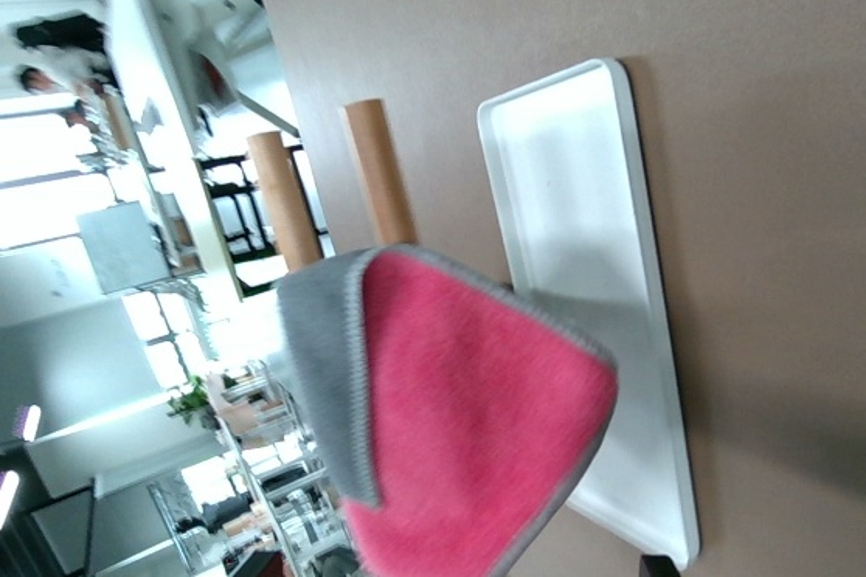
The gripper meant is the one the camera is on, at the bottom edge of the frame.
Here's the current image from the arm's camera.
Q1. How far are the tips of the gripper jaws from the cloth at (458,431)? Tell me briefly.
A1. Estimated at 7.5 centimeters.

